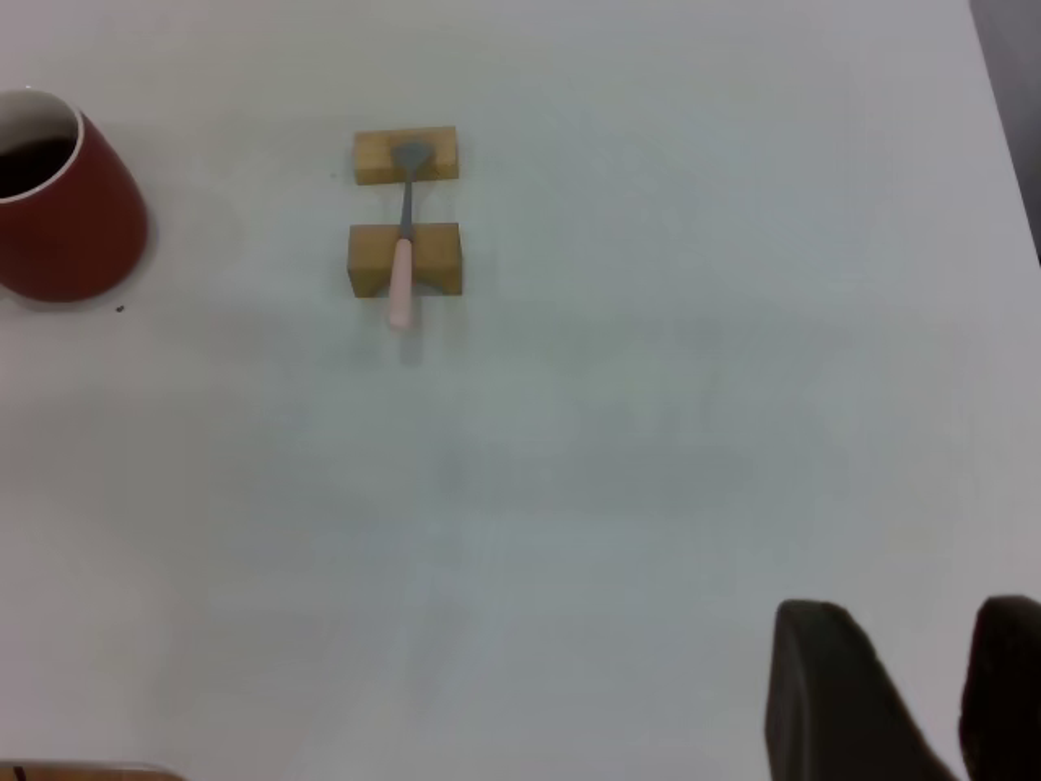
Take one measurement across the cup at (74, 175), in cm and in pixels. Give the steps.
Physical size ≈ 10.4 cm
Edges: (74, 108), (74, 300)
Size in the image = 300 − 108 = 192 px
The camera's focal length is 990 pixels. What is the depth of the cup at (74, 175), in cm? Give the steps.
Depth = focal length × physical size ÷ size in the image = 990 × 10.4 ÷ 192 = 53.6 cm
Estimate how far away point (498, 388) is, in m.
0.533
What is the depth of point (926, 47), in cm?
65.1
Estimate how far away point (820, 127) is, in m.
0.619
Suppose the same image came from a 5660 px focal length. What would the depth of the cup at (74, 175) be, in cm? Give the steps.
Depth = focal length × physical size ÷ size in the image = 5660 × 10.4 ÷ 192 = 306.6 cm
